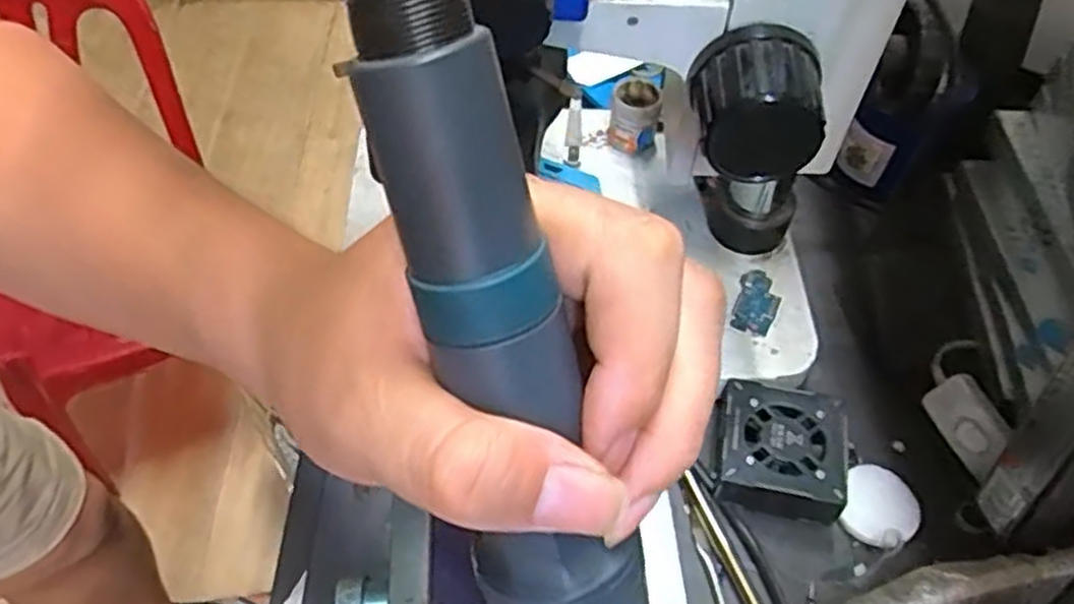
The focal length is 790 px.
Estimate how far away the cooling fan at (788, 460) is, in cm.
38.2
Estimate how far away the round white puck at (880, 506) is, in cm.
37.5
